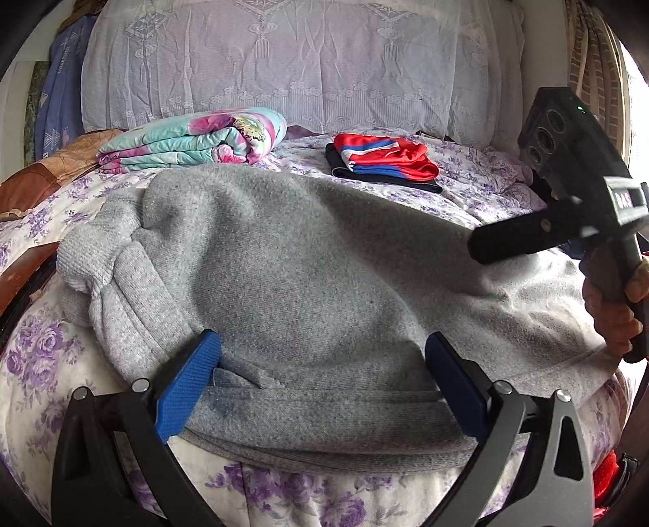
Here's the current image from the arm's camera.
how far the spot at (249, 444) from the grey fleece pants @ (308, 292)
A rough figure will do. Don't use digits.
three inches

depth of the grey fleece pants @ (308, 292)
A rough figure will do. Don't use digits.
five inches

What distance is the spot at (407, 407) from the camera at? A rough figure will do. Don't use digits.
three inches

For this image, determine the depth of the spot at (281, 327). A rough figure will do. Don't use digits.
four inches

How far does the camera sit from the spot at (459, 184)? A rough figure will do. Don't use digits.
twenty-five inches

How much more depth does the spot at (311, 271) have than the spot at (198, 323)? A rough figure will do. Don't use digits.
one inch

